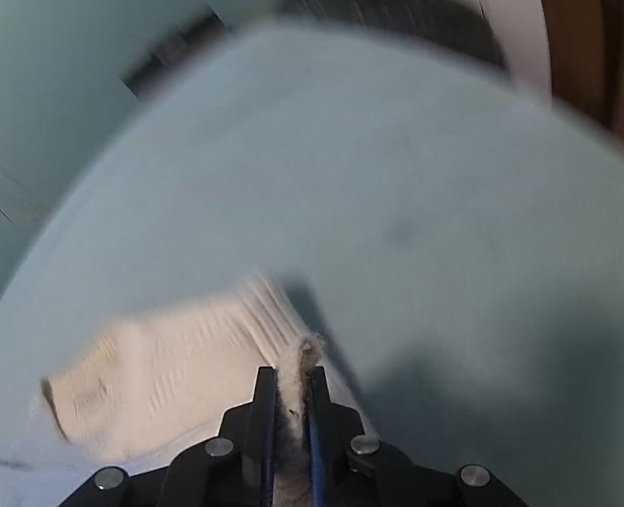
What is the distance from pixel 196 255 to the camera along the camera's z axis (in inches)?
10.96

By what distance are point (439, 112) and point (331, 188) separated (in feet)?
0.36

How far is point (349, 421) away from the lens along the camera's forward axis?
9.0cm

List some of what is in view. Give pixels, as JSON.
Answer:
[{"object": "sleeve", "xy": [185, 356]}]

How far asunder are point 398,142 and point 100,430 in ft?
1.00

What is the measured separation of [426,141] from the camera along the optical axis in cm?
24.4

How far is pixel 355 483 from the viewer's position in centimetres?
6.6

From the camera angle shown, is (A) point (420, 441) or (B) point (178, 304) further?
(B) point (178, 304)

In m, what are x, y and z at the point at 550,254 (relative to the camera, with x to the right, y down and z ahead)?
(0.136, -0.004, 0.172)

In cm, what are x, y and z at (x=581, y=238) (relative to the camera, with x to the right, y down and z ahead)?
(15.8, -1.4, 16.7)

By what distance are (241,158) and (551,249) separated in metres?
0.26

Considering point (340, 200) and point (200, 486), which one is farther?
point (340, 200)

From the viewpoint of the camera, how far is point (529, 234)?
182 mm

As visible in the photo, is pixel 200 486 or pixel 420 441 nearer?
pixel 200 486

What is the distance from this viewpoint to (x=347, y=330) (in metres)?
0.20

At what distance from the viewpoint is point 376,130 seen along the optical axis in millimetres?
269

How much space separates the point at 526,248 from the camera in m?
0.18

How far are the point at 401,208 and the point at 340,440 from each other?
17.1cm
